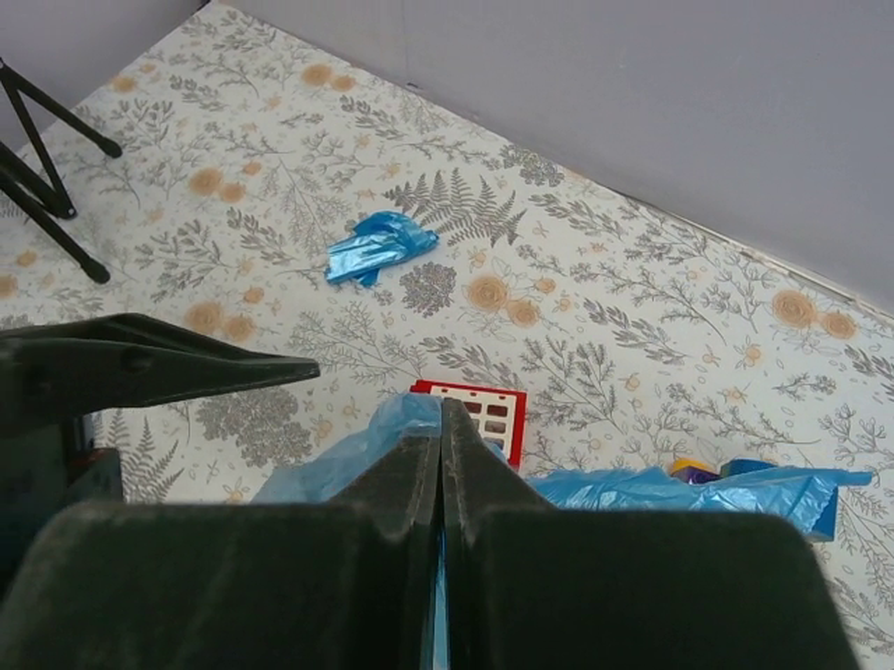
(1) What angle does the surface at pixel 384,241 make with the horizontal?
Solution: About 33 deg
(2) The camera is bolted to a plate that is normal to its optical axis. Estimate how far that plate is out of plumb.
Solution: About 64 deg
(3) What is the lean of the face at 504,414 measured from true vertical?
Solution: About 89 deg
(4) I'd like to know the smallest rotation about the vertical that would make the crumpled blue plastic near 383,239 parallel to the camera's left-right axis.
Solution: About 26 deg
